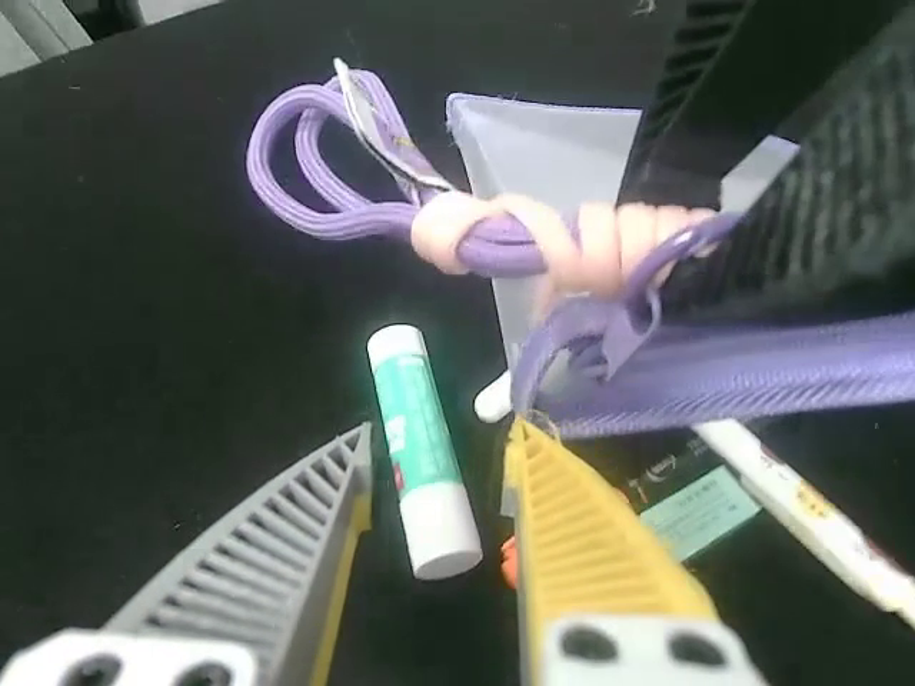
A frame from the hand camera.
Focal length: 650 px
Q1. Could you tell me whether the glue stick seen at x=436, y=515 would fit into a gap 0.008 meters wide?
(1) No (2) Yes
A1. (1)

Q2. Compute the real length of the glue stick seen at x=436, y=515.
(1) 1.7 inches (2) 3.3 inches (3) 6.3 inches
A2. (2)

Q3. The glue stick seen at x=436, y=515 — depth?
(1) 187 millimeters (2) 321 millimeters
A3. (1)

